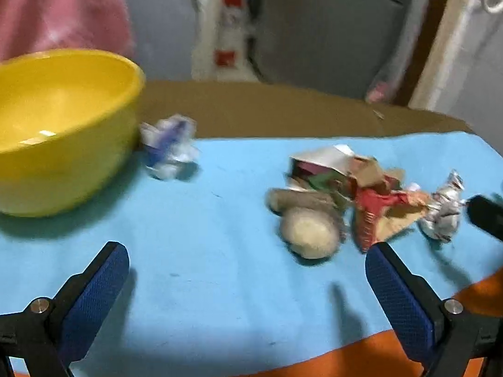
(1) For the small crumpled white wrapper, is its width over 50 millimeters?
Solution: nope
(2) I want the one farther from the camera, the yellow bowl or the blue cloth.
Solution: the yellow bowl
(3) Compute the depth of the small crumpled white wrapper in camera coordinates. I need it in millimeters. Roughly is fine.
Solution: roughly 157 millimeters
